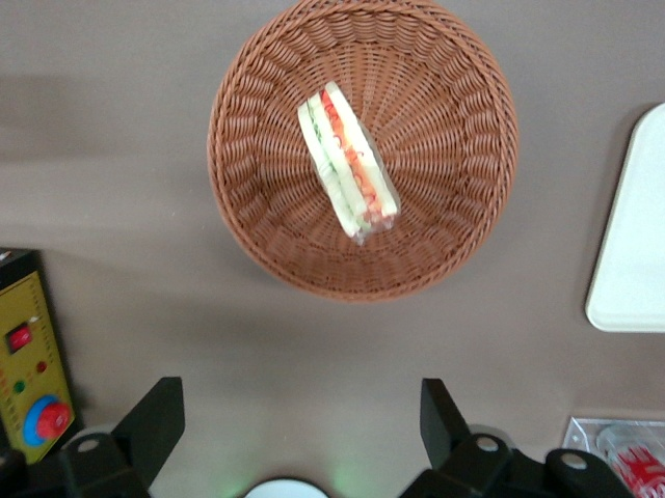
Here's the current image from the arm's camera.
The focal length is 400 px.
Prompt: Should the gripper move right or left so that it ends up farther from the sandwich?
Response: left

Prompt: With the gripper held still, toward which side of the image should the basket at (260, 229) be moved to come in line with it?
Response: right

Prompt: After the gripper moves 49 cm in its pointing direction, are the fingertips short of the point level with the sandwich?
Response: no

